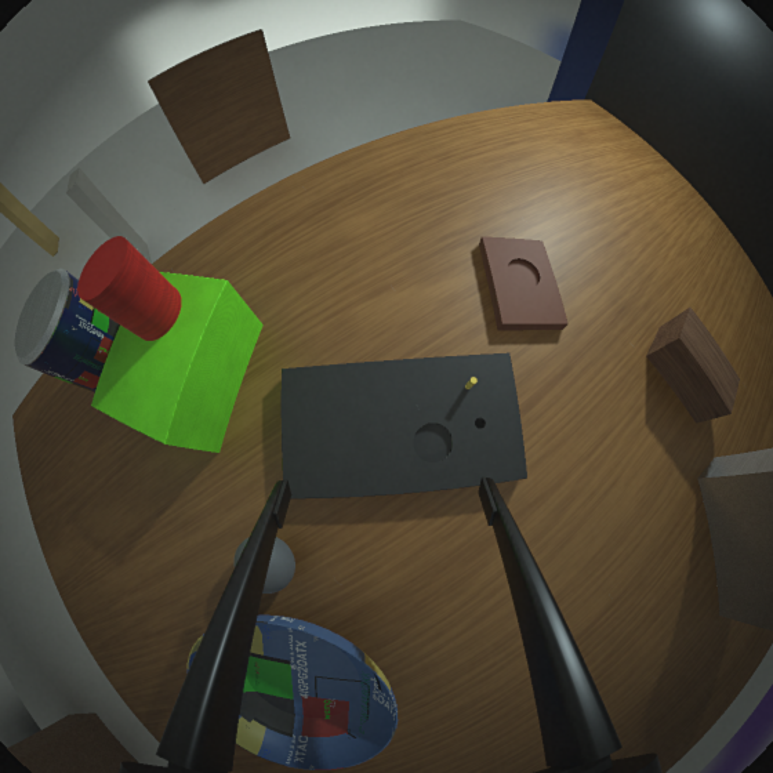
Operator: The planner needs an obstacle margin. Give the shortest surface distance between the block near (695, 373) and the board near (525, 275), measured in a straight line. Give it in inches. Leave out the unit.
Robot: 3.7
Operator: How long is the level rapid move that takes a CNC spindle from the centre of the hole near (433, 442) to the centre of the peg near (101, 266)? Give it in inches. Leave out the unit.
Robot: 7.5
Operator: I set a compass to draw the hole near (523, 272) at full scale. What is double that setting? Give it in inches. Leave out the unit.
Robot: 1.1
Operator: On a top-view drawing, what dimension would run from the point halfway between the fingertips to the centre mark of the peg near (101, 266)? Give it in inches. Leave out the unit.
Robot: 6.9
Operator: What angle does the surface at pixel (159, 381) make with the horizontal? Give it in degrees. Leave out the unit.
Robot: 0
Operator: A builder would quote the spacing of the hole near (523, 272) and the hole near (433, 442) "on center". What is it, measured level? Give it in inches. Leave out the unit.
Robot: 6.1
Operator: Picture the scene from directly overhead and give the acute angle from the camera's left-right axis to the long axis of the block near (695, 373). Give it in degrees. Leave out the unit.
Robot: 46
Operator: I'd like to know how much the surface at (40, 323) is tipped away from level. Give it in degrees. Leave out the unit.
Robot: 1
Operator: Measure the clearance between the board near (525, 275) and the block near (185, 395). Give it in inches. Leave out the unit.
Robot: 7.1
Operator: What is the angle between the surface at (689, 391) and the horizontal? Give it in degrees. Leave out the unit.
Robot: 90
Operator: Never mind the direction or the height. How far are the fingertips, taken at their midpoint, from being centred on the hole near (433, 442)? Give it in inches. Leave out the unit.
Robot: 1.5
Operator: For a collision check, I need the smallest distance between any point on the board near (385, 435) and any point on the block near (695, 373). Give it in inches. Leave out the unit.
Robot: 5.9
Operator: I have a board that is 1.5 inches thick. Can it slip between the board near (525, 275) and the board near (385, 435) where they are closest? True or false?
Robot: false
